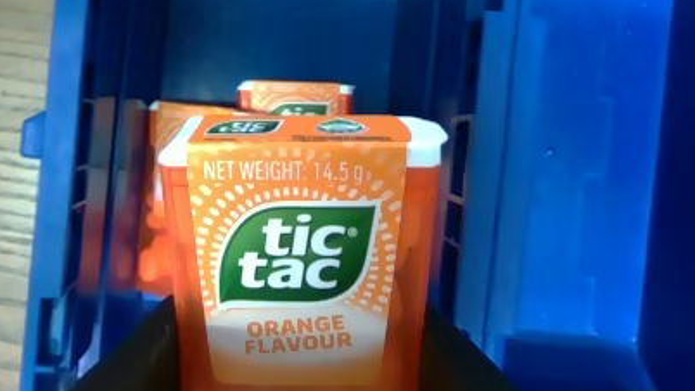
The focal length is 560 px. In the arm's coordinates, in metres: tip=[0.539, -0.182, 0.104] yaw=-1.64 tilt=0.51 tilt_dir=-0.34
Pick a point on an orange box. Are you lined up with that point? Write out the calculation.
Orange box: at (303, 194)
Where the gripper would land: (290, 333)
Gap right in the picture ~ -0.001 m
Gap up in the picture ~ 0.026 m
Picture right, in the arm's axes = (cos(yaw), sin(yaw)) = (cos(-1.64), sin(-1.64)) = (-0.069, -0.998)
Picture up, in the arm's axes = (-sin(yaw), cos(yaw)) = (0.998, -0.069)
Move = gap right * picture right + gap up * picture up = -0.001 * (-0.069, -0.998) + 0.026 * (0.998, -0.069) = (0.026, -0.001) m
Goal = tip + move = (0.539, -0.182) + (0.026, -0.001) = (0.565, -0.183) m
Distance to move = sqrt(0.026**2 + (-0.001)**2) = 0.026 m
Lined up (within 0.02 m)? 0.026 >= 0.02, so no
